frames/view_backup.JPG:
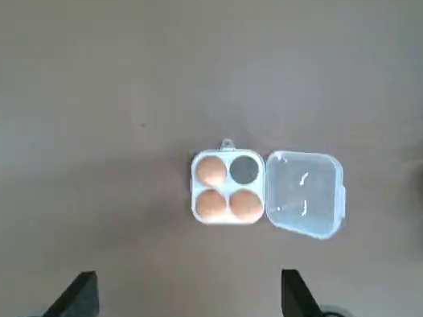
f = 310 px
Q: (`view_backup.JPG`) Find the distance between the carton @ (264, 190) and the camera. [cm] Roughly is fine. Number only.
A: 43
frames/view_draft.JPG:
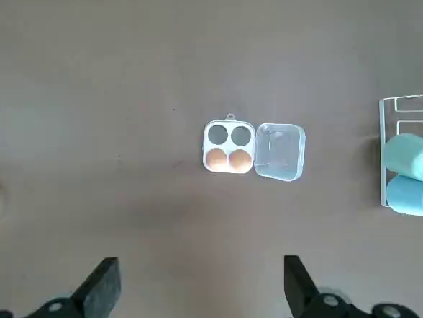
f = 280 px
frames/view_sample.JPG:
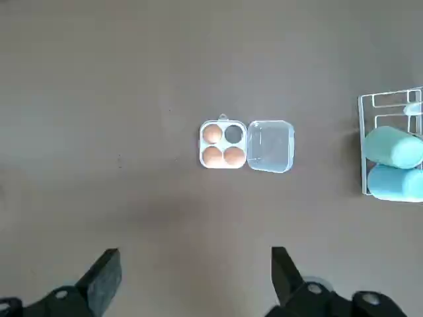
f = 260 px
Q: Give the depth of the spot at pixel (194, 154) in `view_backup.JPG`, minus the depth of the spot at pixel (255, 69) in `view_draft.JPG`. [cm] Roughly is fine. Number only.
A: -11
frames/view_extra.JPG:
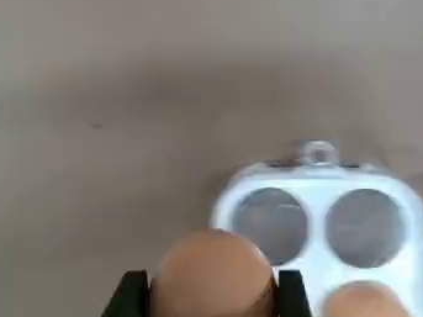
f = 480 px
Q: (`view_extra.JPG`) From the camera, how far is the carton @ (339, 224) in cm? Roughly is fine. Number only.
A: 23
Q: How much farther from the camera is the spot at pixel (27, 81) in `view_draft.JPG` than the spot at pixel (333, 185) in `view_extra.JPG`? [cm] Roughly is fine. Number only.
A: 36
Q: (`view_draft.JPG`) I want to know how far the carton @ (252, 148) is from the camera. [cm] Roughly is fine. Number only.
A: 55
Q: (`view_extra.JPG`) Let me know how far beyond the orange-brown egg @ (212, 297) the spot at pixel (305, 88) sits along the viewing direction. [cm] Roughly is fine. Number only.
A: 10
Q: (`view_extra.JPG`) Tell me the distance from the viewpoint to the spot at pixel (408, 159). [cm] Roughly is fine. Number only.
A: 24
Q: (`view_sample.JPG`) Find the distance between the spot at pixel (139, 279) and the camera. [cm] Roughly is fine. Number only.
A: 60
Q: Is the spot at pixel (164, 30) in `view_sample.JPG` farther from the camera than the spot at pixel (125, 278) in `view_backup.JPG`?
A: yes
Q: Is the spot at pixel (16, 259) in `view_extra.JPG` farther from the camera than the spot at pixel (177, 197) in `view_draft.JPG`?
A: no
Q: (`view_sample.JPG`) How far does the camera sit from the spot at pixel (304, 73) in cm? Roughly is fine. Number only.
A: 57
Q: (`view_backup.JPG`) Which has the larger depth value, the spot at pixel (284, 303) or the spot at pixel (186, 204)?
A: spot at pixel (186, 204)
